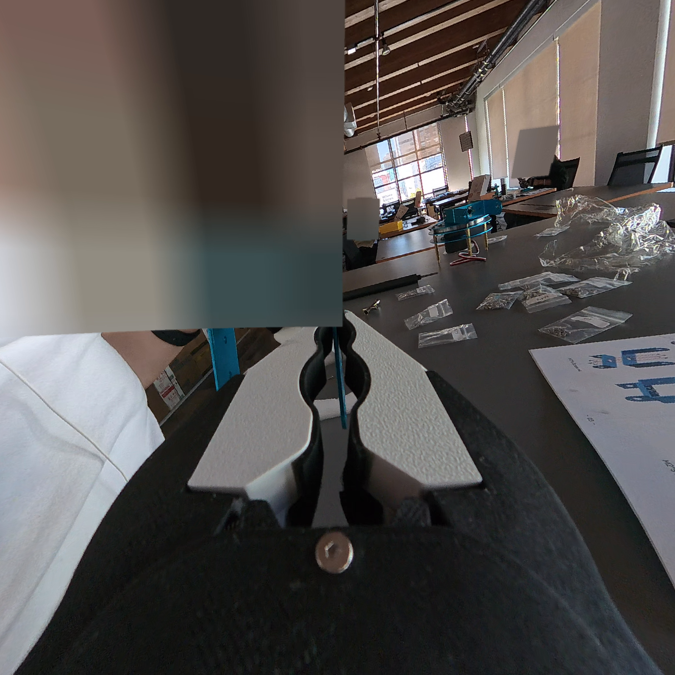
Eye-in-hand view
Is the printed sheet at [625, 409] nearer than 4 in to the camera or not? no
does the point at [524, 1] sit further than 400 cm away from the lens yes
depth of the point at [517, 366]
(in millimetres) 259 mm
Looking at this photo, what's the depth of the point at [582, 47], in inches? 175.7 in
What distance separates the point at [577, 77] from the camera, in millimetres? 4671 mm
